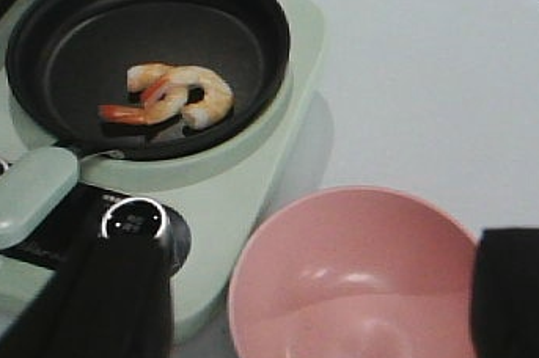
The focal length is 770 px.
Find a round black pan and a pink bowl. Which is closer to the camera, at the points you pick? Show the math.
Round black pan: at (120, 13), depth ≈ 51.1 cm
Pink bowl: at (351, 283), depth ≈ 41.5 cm
Compare the depths: 41.5 < 51.1
Answer: pink bowl
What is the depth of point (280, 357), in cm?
37.9
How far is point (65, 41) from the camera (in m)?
0.491
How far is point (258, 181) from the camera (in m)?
0.417
